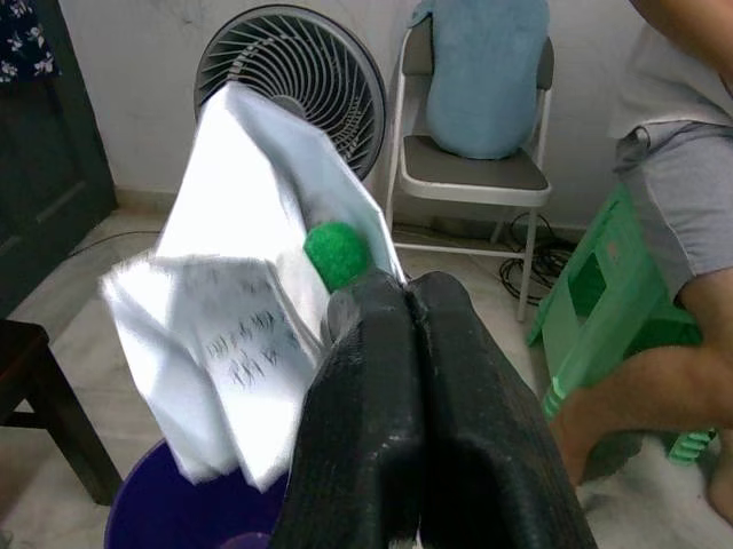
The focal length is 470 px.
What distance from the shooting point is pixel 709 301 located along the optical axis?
0.575 m

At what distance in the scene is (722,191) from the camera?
0.597 m

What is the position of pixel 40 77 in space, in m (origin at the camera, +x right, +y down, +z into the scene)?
(-0.772, -0.469, 1.130)

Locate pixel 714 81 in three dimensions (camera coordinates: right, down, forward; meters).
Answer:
(0.468, -0.253, 0.620)

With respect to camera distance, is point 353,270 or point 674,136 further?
point 674,136

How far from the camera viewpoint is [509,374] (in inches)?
2.62

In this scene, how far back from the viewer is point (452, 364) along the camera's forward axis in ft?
0.210

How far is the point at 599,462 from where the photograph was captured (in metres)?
0.940

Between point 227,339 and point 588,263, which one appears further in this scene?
point 588,263

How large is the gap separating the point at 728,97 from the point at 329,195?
2.376 feet

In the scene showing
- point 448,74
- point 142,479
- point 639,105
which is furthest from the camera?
point 448,74

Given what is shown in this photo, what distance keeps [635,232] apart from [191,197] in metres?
0.876

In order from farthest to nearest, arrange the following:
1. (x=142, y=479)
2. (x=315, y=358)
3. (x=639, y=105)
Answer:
(x=639, y=105)
(x=142, y=479)
(x=315, y=358)

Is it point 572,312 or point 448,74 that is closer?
point 572,312

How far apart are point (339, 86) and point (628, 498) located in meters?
0.904

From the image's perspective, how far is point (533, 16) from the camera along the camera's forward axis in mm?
1116

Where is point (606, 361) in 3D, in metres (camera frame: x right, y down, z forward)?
(0.454, 0.168, 0.869)

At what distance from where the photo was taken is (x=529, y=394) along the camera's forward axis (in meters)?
0.066

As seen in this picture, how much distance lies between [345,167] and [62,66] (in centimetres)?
149.6

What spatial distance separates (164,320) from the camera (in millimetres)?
98

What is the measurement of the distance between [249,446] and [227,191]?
2.09 inches

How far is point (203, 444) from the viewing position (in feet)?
0.317

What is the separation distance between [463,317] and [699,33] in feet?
2.378
